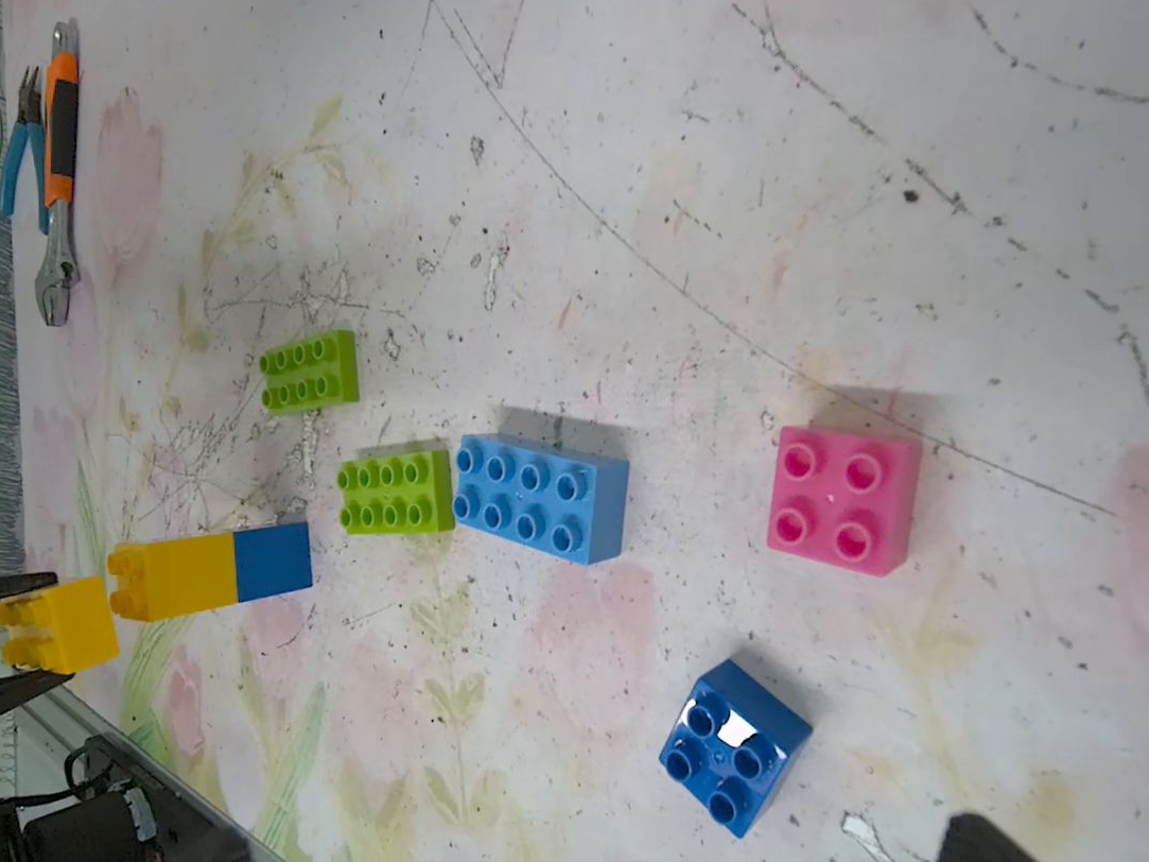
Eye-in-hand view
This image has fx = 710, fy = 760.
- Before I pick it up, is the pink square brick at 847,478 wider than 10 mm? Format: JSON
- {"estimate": true}
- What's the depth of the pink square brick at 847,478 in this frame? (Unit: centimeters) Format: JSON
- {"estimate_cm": 17.8}
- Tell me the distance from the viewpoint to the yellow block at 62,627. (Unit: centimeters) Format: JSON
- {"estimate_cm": 27.5}
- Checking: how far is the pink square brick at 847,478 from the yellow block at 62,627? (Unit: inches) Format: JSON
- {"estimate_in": 11.4}
